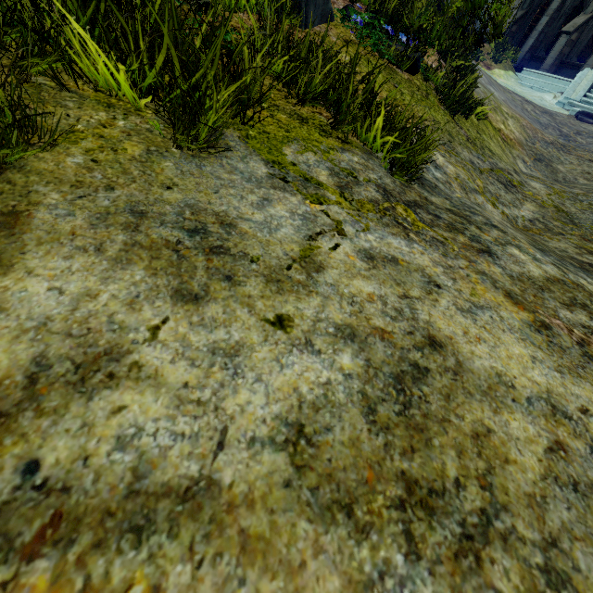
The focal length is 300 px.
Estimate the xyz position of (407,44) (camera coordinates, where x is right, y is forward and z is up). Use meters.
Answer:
(1.50, 4.00, 3.40)

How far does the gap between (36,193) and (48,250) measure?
0.25 m

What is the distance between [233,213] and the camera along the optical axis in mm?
988

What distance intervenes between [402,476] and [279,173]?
1.15 metres

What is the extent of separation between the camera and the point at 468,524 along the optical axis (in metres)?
0.51

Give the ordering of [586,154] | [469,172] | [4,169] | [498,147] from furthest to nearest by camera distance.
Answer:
1. [586,154]
2. [498,147]
3. [469,172]
4. [4,169]

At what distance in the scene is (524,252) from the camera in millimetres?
1628

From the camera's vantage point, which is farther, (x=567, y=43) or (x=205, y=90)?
(x=567, y=43)

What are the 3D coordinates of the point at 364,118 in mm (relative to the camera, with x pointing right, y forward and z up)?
(419, 1822, 1096)

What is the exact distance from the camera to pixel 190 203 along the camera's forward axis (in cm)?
96

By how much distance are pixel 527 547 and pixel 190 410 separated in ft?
2.05

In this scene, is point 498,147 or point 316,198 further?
point 498,147

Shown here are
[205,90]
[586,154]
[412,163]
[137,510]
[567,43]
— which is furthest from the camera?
[567,43]

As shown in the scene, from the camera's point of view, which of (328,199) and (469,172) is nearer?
(328,199)

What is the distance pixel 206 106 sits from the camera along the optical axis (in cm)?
122

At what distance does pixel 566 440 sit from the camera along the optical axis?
68 centimetres

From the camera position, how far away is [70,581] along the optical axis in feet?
1.17

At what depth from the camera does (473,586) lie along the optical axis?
1.47ft

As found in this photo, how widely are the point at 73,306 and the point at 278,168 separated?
3.19 feet

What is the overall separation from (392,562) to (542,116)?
12442 millimetres

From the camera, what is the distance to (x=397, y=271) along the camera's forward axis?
1.02m

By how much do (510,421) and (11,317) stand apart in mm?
1073

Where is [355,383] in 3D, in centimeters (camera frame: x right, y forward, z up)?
(13, 66, -19)
